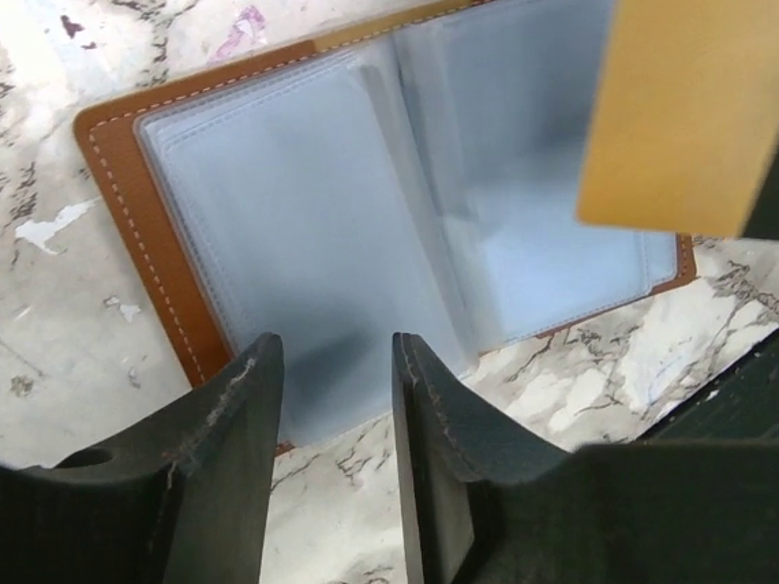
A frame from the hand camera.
In the pointing direction, the distance still to close between the jaws and the gold credit card @ (738,148) is 0.010 m.
Relative to the end effector, the gold credit card @ (738,148) falls on the right.
The gripper's remaining advance to be level with the card holder @ (340,176) is 0.030 m.
